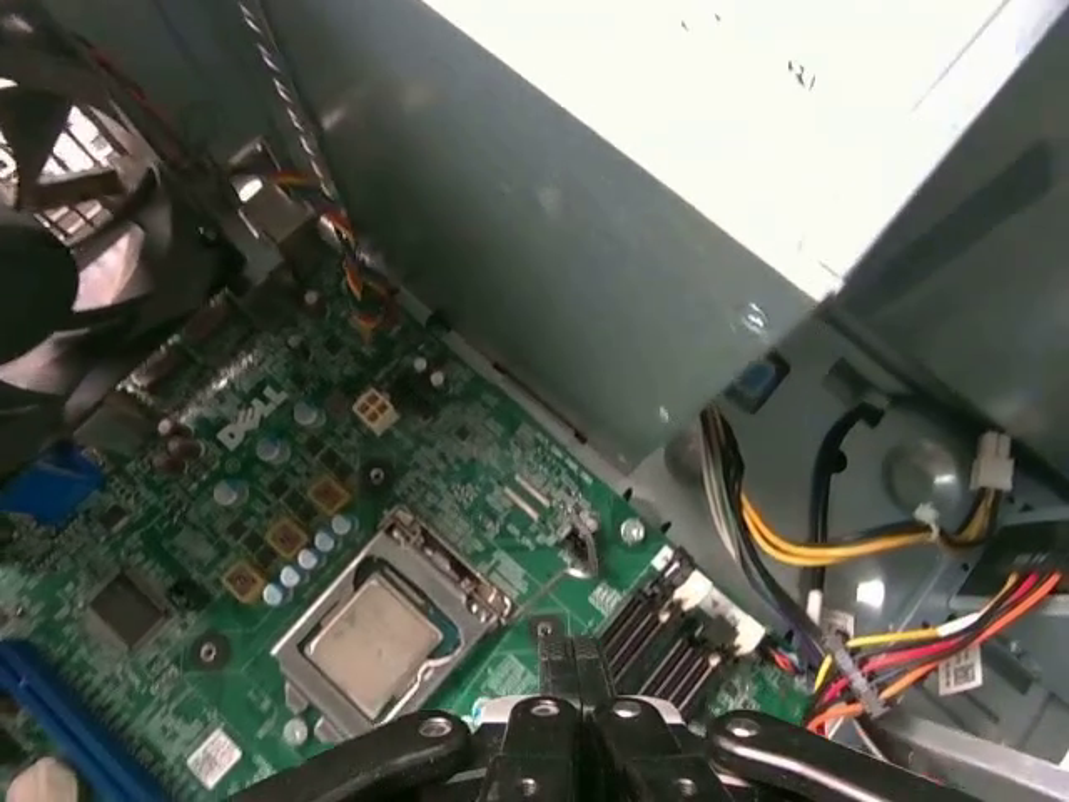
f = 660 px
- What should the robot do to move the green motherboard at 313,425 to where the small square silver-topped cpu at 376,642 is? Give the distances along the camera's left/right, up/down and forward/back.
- Right by 2.5 cm, down by 6.3 cm, back by 2.1 cm
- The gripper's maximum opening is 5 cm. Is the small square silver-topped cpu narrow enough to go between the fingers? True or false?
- True
